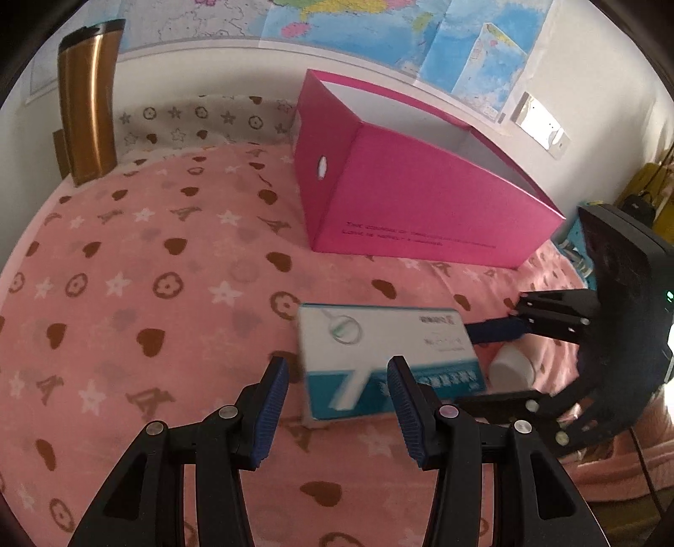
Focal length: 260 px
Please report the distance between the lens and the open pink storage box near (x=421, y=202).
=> 17.0 cm
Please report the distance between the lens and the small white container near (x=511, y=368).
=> 14.4 cm
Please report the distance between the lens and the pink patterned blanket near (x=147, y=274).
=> 13.6 cm
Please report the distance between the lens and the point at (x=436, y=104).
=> 32.9 cm
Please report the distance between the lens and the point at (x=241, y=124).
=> 27.6 cm
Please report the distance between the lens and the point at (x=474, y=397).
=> 12.7 cm
